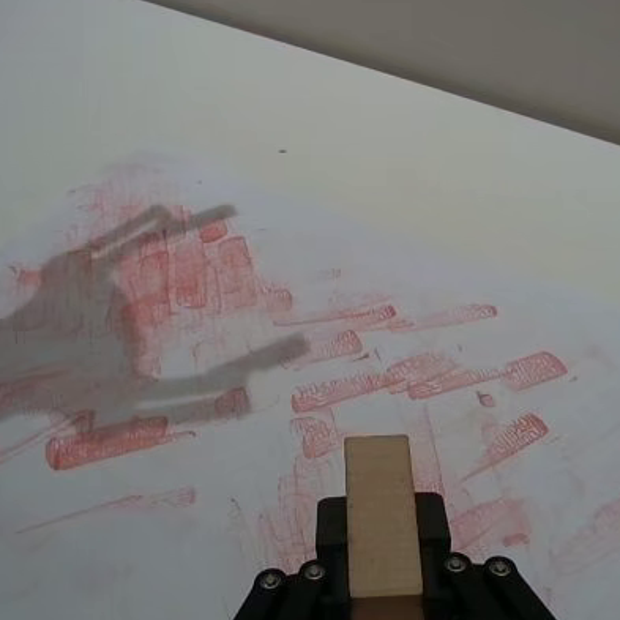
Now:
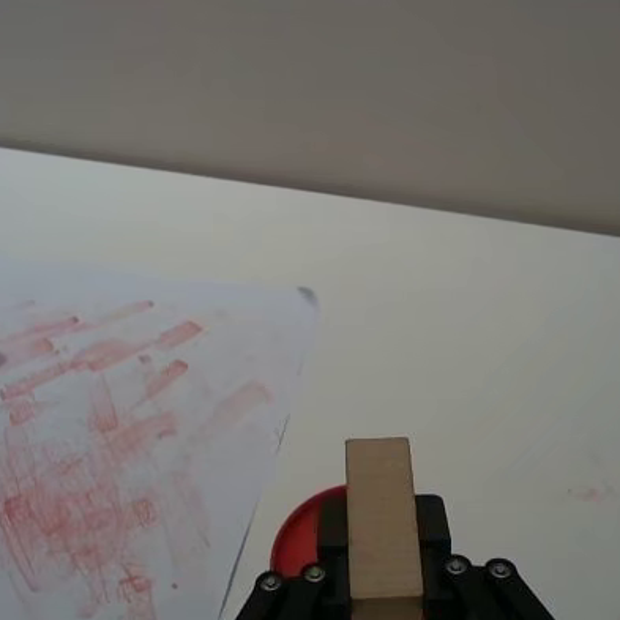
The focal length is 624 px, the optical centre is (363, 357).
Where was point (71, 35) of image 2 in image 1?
out of view
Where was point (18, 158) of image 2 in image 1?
[333, 68]
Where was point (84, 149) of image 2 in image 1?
[412, 66]
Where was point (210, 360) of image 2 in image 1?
[580, 426]
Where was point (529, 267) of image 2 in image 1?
out of view
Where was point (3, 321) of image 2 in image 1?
[303, 291]
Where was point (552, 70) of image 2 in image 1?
out of view
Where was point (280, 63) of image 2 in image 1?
out of view
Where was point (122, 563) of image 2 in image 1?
out of view
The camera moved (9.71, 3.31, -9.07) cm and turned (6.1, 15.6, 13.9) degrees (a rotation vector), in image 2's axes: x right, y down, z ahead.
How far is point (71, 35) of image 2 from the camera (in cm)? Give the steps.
Match in image 1: out of view, so can't triangulate
Depth by eye ≈ 37.9 cm
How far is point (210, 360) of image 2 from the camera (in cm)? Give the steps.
Match in image 1: (580, 426)
Lens distortion: small
Without the rotation = (580, 426) rotated by (-6.1, -15.6, -13.9) degrees = (422, 456)
Parallax in x = 422 - 210 = 212 px
Pixels from centre = 422 - 363 = 59 px
Depth = (focal length · move right - pixels from centre · move ahead) / parallax = (624 · 9.71 - 59 · (-9.07)) / 212 = (6059.04 - (-535.13)) / 212 = 6594.17 / 212 = 31.1 cm
